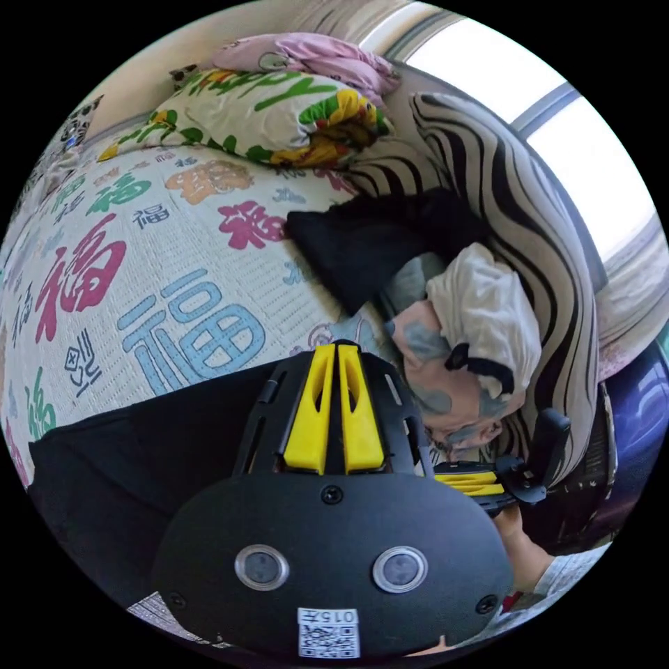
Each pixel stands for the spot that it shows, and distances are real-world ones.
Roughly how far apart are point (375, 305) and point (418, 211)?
0.253 meters

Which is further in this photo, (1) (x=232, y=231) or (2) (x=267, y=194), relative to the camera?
(2) (x=267, y=194)

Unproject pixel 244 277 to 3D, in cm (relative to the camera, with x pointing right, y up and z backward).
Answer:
(-15.4, 10.4, -28.9)

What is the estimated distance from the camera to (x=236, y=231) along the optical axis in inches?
12.35

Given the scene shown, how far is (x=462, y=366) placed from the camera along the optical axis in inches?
11.28

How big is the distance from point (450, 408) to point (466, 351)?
0.400 ft

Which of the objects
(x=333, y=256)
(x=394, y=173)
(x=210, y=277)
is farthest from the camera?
(x=394, y=173)

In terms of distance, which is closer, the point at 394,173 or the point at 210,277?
the point at 210,277

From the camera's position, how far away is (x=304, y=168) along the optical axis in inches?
20.80

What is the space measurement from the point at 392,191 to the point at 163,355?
0.739 metres

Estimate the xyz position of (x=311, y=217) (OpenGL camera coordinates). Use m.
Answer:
(-0.058, 0.260, -0.365)

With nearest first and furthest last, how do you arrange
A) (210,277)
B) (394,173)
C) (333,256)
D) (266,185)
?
1. (210,277)
2. (333,256)
3. (266,185)
4. (394,173)

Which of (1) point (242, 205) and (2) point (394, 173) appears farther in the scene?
(2) point (394, 173)

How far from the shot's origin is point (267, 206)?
0.377 m

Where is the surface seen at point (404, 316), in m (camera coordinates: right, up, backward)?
(0.120, 0.044, -0.346)

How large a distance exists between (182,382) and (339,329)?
25.1cm

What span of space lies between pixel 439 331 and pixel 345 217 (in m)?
0.339

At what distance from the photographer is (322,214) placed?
390 mm

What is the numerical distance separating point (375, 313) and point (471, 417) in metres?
0.282

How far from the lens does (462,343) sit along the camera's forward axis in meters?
0.278

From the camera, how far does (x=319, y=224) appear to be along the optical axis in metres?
0.364

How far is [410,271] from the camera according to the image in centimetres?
35.1

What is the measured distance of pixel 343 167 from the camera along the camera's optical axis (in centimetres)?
60.1
